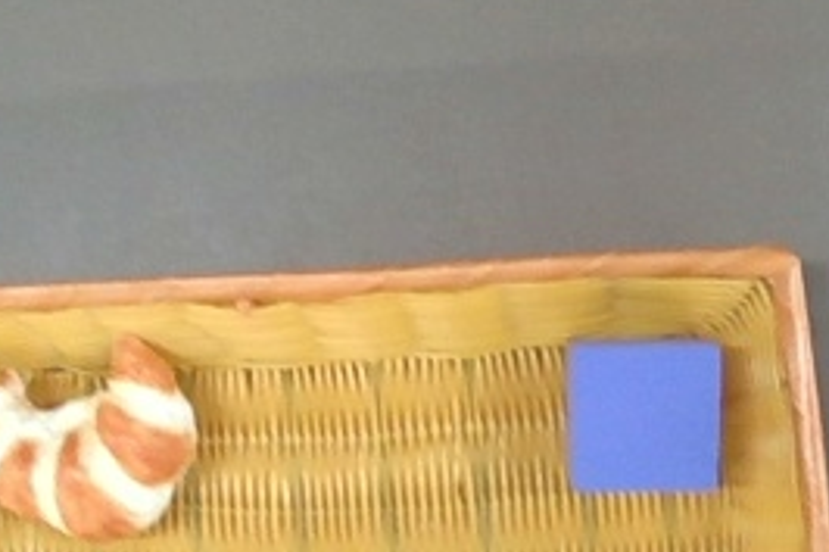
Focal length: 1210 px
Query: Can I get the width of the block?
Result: 2.4 inches.
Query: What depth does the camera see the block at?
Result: 19.4 inches.
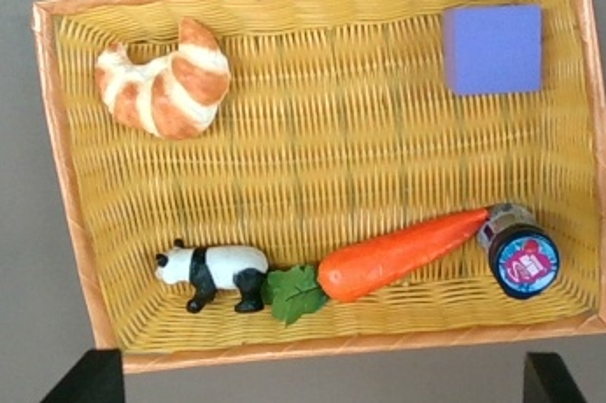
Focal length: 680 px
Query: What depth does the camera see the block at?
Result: 18.7 inches.
